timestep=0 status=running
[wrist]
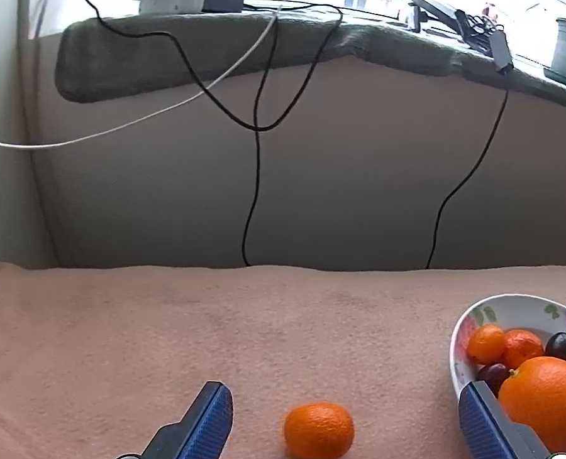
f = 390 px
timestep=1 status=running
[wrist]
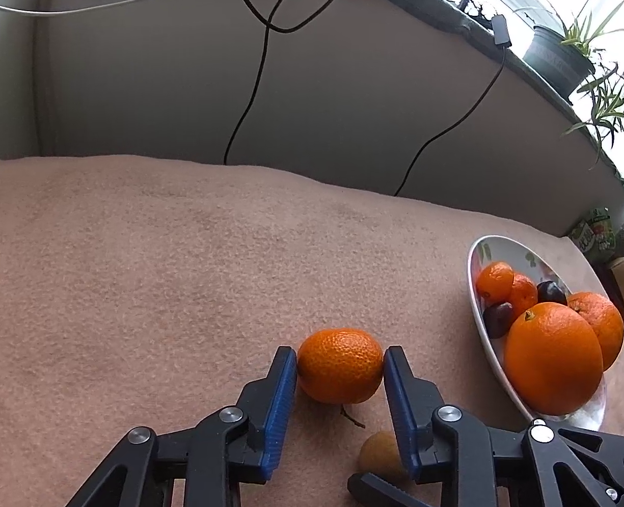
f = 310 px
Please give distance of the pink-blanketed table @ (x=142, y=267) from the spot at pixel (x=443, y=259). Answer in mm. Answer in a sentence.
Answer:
It comes to 208 mm.
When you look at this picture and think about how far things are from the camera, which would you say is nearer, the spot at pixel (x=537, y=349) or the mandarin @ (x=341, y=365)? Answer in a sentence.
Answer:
The mandarin @ (x=341, y=365) is closer.
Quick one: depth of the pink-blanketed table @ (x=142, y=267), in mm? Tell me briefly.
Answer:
Looks like 141 mm.
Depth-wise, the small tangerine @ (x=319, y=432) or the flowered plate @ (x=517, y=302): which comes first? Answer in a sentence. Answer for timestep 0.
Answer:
The small tangerine is closer.
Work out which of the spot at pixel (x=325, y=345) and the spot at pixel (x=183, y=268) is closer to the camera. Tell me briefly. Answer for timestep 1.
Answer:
Closer: the spot at pixel (x=325, y=345)
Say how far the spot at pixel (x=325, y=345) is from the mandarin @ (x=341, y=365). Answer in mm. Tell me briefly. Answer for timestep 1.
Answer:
Around 10 mm.
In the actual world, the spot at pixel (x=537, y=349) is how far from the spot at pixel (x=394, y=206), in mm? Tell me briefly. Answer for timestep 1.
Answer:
~161 mm
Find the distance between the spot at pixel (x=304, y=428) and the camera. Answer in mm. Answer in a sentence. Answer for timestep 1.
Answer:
The spot at pixel (x=304, y=428) sits about 118 mm away.
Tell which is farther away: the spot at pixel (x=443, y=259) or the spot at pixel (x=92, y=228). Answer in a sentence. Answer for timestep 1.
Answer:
I'd go with the spot at pixel (x=443, y=259).
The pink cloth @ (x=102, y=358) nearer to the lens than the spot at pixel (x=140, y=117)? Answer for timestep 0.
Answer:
Yes
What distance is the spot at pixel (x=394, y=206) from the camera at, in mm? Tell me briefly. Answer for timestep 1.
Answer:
Depth: 253 mm.
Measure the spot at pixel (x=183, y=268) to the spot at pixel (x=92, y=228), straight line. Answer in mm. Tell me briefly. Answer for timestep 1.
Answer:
Roughly 62 mm in a straight line.
